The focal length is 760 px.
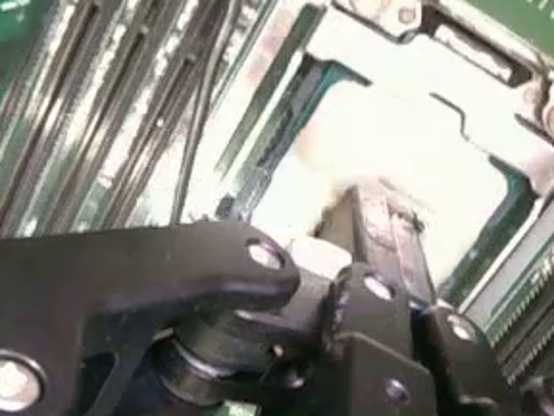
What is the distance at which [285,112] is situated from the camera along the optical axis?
158mm

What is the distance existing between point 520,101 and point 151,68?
0.075 metres

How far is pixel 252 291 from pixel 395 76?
0.064m

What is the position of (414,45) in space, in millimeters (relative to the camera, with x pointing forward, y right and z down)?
(149, 27, -31)

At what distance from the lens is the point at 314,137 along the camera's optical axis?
15.7cm

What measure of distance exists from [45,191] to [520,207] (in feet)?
0.337

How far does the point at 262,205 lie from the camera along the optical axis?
0.163 metres

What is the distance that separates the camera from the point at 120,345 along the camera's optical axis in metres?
0.092

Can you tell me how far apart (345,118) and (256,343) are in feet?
0.203

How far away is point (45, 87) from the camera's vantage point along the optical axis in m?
0.161

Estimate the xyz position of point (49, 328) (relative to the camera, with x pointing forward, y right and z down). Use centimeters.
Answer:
(7.8, -2.3, 1.2)

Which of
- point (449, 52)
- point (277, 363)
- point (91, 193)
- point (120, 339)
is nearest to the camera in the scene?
point (120, 339)

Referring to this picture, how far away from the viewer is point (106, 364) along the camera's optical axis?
0.307ft

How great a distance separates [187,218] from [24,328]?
0.094 meters

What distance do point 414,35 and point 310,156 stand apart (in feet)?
0.103

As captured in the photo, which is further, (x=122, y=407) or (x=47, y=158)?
(x=47, y=158)

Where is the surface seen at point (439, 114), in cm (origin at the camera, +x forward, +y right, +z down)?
(15.3, 3.3, -1.9)

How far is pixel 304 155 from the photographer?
158 mm

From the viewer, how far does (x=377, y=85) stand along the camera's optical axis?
6.00 inches

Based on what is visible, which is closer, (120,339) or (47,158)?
(120,339)

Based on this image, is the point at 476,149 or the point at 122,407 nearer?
the point at 122,407

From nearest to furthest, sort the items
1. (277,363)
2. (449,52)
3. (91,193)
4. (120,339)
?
1. (120,339)
2. (277,363)
3. (449,52)
4. (91,193)

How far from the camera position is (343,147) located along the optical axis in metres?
0.157
